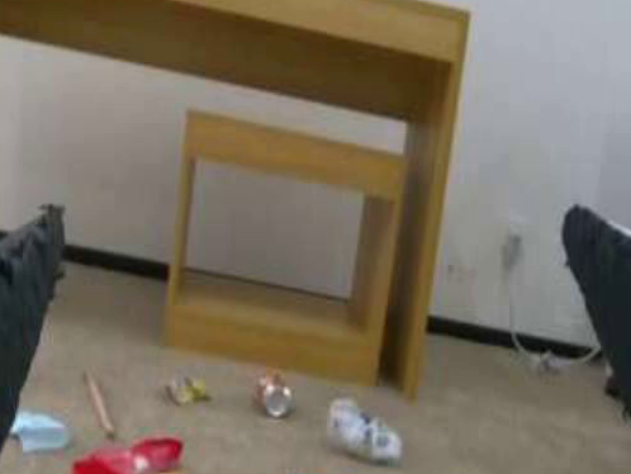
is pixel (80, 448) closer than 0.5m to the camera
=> no
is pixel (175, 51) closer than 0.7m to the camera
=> no
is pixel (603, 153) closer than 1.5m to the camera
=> no
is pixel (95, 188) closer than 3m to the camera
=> yes
